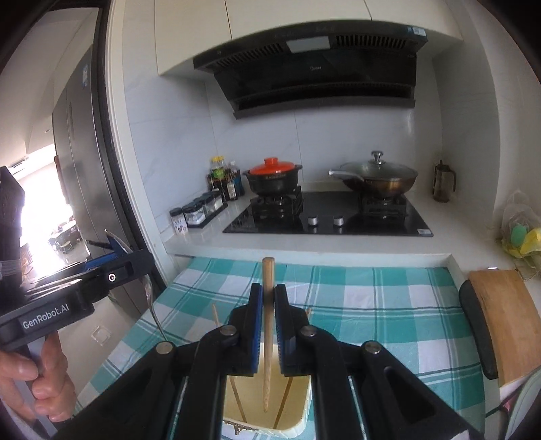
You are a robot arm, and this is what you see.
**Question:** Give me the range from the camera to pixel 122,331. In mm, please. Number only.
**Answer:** 1345

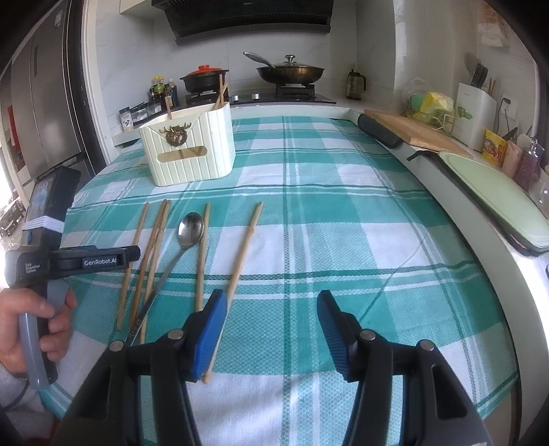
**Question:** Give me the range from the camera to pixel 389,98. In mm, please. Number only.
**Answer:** 671

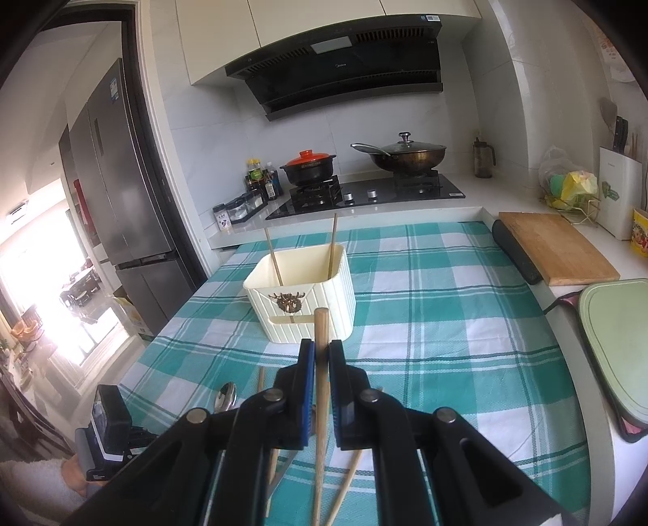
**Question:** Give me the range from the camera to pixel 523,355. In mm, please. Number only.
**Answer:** 271

